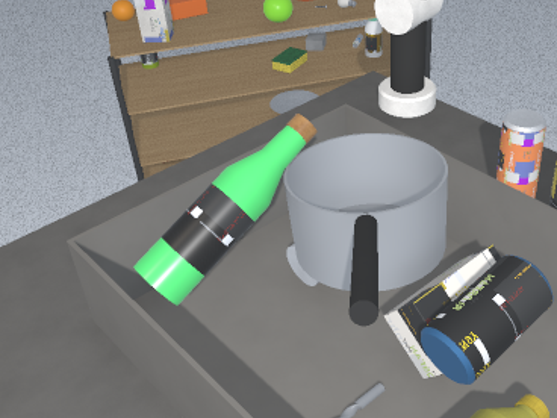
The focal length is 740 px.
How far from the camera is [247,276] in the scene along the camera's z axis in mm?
897

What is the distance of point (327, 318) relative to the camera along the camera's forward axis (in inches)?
32.58

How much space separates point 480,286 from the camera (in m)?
0.675

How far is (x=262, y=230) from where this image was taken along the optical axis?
964 millimetres

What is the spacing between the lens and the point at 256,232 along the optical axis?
963mm

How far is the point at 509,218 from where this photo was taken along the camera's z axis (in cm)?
81.6

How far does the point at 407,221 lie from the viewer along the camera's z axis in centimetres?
69.8

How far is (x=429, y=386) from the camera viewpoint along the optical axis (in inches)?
29.03
